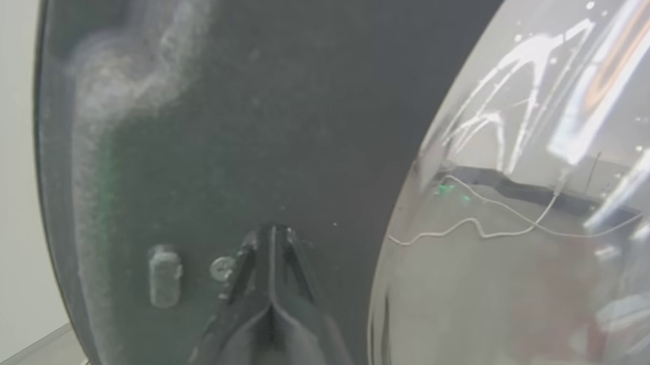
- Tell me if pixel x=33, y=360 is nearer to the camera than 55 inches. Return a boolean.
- true
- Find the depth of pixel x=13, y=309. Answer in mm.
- 590 millimeters.
